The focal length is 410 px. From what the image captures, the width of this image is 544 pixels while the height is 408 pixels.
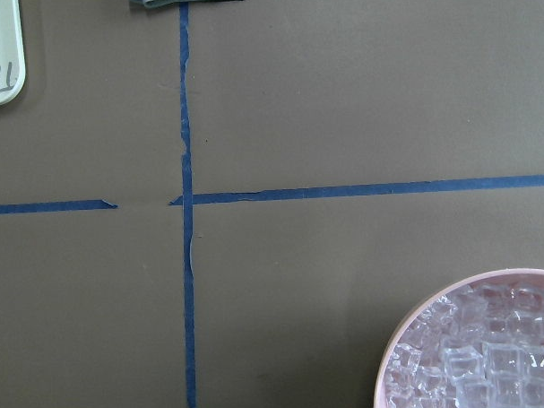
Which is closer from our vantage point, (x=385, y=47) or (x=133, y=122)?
(x=385, y=47)

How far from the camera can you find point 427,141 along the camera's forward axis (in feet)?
1.271

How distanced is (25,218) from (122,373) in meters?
0.191

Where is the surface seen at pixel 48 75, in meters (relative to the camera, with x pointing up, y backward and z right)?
(0.138, -0.441, -0.240)

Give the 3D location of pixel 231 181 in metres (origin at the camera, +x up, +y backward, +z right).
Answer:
(0.022, -0.409, -0.040)

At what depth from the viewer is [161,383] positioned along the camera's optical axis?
0.406m

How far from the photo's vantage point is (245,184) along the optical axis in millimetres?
407

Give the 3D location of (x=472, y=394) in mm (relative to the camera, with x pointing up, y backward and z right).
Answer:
(-147, -320, 154)

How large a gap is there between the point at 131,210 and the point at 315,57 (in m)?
0.239

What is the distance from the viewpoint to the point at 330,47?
1.324ft

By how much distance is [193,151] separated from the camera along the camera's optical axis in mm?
415

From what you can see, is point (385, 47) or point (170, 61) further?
point (170, 61)

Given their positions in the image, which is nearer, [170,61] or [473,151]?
[473,151]

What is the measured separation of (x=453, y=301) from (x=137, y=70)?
1.206 feet

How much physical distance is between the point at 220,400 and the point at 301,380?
0.080 meters

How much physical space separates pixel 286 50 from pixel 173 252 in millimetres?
229

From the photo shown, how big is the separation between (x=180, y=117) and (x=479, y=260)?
315 mm

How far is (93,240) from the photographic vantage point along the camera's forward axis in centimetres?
42.3

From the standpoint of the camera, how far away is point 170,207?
41.5cm

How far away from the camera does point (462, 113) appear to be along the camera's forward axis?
1.262 ft

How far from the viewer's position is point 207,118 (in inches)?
16.36
